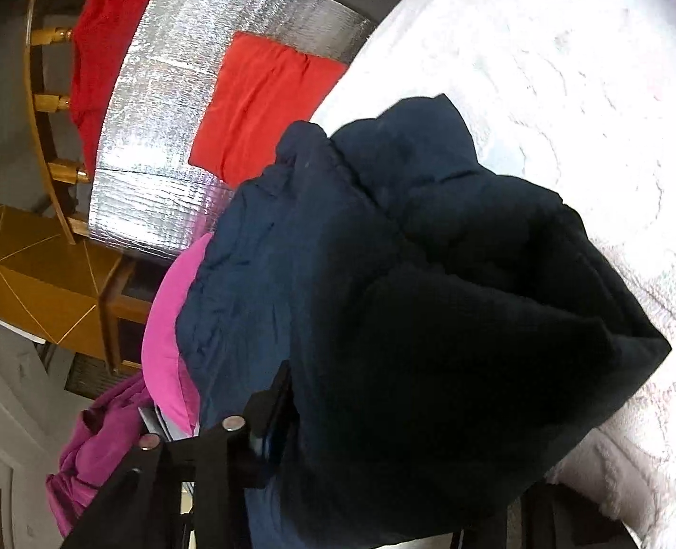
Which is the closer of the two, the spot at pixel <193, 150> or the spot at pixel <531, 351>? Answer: That would be the spot at pixel <531, 351>.
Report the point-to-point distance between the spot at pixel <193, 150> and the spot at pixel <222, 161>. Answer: The distance is about 13.1 cm.
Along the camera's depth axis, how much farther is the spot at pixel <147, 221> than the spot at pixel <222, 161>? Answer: 15.1 cm more distance.
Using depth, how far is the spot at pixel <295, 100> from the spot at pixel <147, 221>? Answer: I get 64.3 cm.
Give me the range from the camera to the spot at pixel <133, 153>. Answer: I'd say 66.0 cm.
